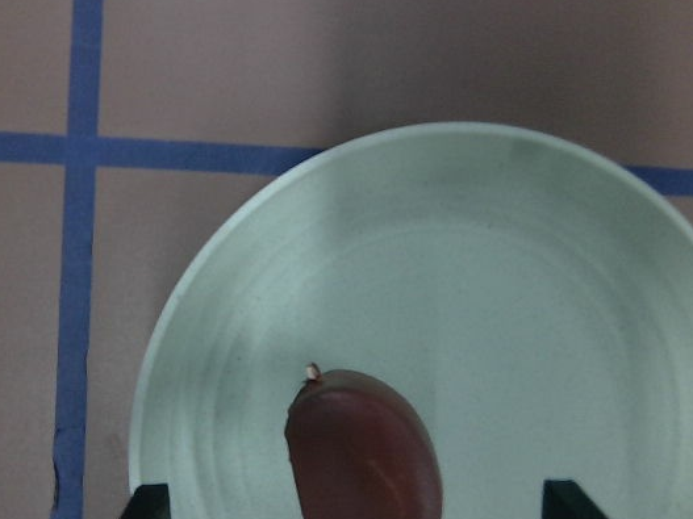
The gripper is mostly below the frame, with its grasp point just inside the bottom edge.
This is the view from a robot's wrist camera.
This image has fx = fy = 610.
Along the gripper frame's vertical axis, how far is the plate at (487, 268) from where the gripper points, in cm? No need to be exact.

6 up

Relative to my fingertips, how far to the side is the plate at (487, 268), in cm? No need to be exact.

5 to the right

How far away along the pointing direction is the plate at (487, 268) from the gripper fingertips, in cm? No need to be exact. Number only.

5

